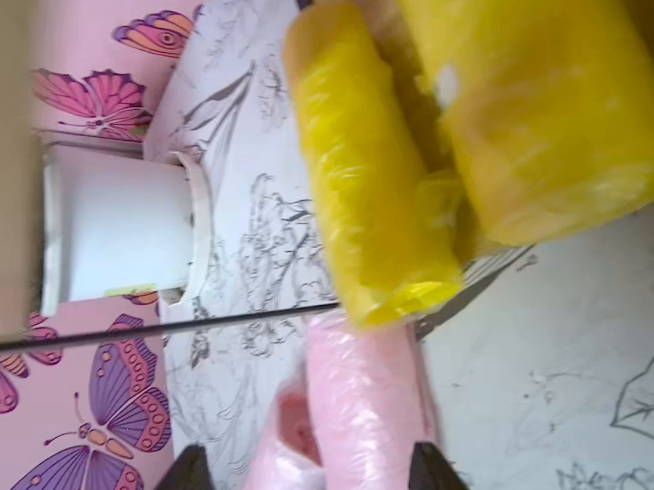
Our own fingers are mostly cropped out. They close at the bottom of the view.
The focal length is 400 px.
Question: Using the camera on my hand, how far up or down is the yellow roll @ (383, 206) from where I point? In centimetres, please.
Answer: up 2.9 cm

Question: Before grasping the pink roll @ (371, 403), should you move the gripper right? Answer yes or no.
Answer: yes

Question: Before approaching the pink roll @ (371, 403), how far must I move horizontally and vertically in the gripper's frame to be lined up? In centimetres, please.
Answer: right 2.8 cm and down 5.4 cm

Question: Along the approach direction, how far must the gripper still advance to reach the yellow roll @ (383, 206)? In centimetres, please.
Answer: roughly 8.1 cm

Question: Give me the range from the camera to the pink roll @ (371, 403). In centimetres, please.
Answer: roughly 18.1 cm

